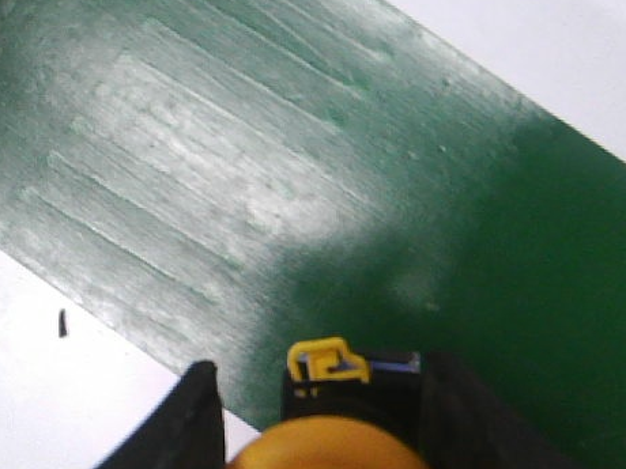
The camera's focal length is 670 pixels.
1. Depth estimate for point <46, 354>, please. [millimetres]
308
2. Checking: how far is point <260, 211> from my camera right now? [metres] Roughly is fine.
0.24
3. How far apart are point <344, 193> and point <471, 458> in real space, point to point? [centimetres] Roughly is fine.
16
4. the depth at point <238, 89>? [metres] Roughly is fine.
0.24
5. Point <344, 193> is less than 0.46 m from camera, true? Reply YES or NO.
YES
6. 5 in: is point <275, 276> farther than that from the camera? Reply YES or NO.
YES
